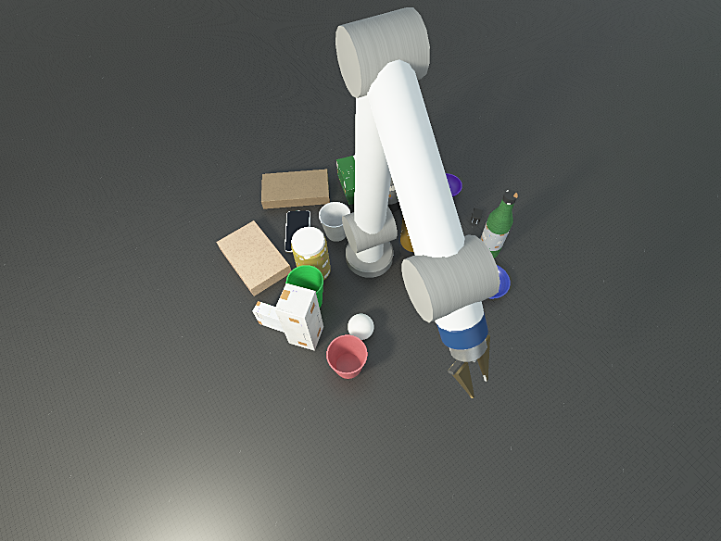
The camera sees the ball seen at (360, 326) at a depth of 1045 mm.
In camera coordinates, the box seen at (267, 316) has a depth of 1048 mm.
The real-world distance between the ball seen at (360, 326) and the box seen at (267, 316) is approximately 223 mm.
